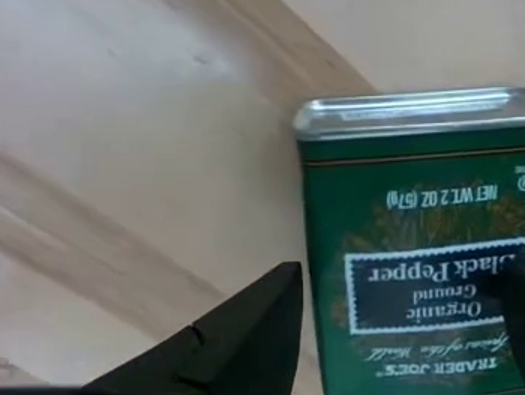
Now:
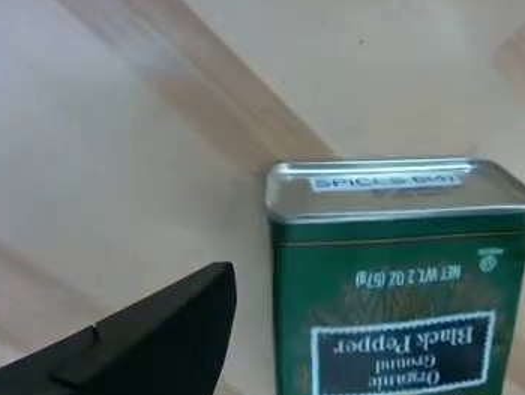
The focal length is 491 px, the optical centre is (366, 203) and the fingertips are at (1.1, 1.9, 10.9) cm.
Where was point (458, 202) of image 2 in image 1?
[490, 116]
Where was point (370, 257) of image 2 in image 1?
[400, 176]
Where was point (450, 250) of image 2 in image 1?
[485, 167]
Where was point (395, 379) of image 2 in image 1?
[434, 311]
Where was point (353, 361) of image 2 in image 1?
[389, 290]
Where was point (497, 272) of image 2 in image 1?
out of view
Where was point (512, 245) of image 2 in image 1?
out of view
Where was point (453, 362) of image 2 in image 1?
[495, 293]
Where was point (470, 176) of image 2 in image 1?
[508, 103]
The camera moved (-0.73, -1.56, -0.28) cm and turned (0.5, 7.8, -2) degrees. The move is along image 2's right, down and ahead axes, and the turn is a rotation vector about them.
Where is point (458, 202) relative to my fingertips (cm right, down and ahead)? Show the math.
Match in image 1: (490, 116)
Lens distortion: small
Without the rotation = (490, 116) rotated by (-0.5, -7.8, 2) degrees = (424, 126)
Shift in y = 126 - 202 = -76 px
Pixels from centre = 126 - 203 = -77 px
Depth = (focal length × move down - pixels from centre × move ahead) / shift = (491 × (-1.56) - (-77) × (-0.28)) / (-76) = (-765.96 - 21.56) / (-76) = -787.52 / (-76) = 10.4 cm
Right of the camera = (x - centre x) × depth / focal length = (458 - 366) × 10.4 / 491 = 1.9 cm
Down from the camera = (y - centre y) × depth / focal length = (202 - 203) × 10.4 / 491 = 0.0 cm
From the fingertips = (right, down, depth) - fingertips = (1.9, 0.0, 10.4) - (1.1, 1.9, 10.9) = (0.8, -1.9, -0.5) cm
If I closed now, would that point be between the fingertips? no
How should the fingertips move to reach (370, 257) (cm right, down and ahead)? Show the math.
Match in image 1: (400, 176)
Lens distortion: small
Without the rotation = (400, 176) rotated by (-0.5, -7.8, 2) degrees = (334, 180)
Shift in y = 180 - 257 = -77 px
Pixels from centre = 180 - 203 = -23 px
Depth = (focal length × move down - pixels from centre × move ahead) / shift = (491 × (-1.56) - (-23) × (-0.28)) / (-77) = (-765.96 - 6.44) / (-77) = -772.4 / (-77) = 10.0 cm
Right of the camera = (x - centre x) × depth / focal length = (370 - 366) × 10.0 / 491 = 0.1 cm
Down from the camera = (y - centre y) × depth / focal length = (257 - 203) × 10.0 / 491 = 1.1 cm
From the fingertips = (right, down, depth) - fingertips = (0.1, 1.1, 10.0) - (1.1, 1.9, 10.9) = (-1.0, -0.8, -0.9) cm
If I closed now, would that point be between the fingertips? maybe
